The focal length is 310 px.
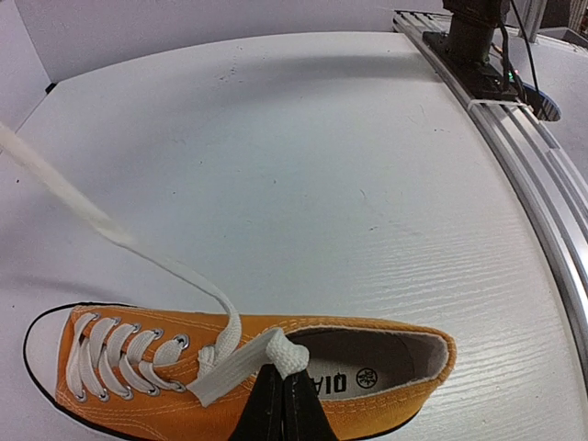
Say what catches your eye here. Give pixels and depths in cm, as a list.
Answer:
- ribbed aluminium rail [542,211]: 20.7 cm

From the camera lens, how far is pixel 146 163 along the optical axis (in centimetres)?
29.9

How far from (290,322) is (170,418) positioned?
0.079 m

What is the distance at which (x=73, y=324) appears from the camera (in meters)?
0.148

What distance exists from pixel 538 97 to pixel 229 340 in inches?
18.52

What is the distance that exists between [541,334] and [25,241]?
467mm

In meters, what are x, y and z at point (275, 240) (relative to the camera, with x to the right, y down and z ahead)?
(-0.008, 0.019, 0.228)

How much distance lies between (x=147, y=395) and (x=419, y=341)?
130mm

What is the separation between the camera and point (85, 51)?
509 mm

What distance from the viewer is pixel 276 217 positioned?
0.241 metres

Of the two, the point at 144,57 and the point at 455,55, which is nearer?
the point at 455,55

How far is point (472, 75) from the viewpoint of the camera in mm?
322

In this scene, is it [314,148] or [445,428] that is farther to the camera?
[314,148]

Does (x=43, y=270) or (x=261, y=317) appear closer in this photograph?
(x=261, y=317)

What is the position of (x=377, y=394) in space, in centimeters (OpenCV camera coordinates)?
(3.6, 7.1, 10.6)

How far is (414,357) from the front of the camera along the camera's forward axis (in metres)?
0.140

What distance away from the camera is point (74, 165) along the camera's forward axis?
1.029ft

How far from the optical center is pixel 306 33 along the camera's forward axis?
477 millimetres
